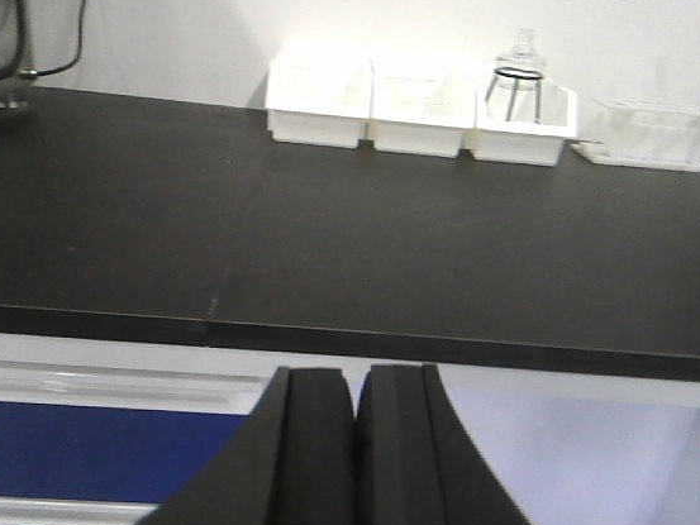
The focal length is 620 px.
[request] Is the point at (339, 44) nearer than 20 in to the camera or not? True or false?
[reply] False
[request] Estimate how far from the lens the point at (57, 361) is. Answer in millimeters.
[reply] Its depth is about 499 mm.
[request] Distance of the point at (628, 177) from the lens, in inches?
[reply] I'd say 38 in.
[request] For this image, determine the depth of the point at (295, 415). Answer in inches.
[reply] Around 4 in.
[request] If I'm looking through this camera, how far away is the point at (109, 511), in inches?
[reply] Roughly 23 in.
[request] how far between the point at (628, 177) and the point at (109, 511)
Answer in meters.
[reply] roughly 0.83 m
